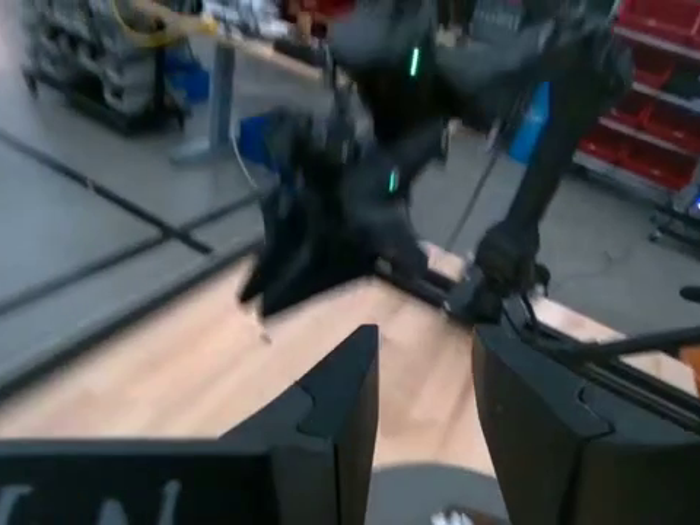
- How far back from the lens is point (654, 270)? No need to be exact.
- approximately 3.05 m
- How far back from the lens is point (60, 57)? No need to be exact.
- approximately 2.91 m
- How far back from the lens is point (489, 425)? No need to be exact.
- approximately 0.09 m
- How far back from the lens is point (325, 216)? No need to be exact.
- approximately 0.33 m
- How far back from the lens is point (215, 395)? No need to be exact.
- approximately 0.54 m
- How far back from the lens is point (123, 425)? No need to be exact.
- approximately 0.49 m
